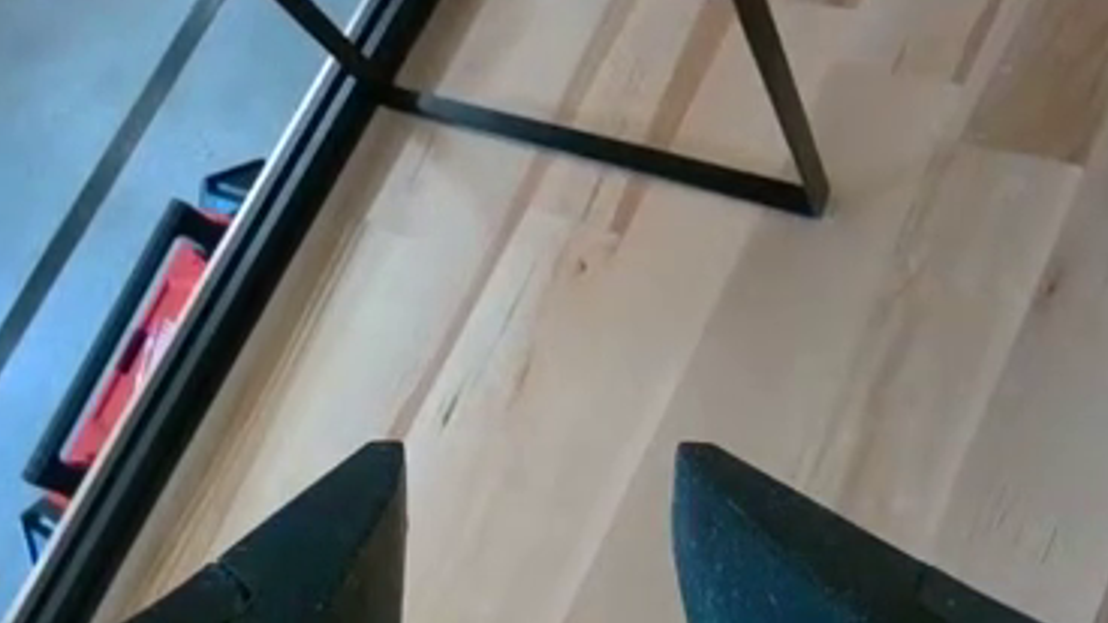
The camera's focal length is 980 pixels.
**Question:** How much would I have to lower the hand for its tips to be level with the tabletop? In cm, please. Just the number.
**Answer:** 21.8

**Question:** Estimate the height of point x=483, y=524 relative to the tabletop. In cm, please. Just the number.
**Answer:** 0.0

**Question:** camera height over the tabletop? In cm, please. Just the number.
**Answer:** 32.0

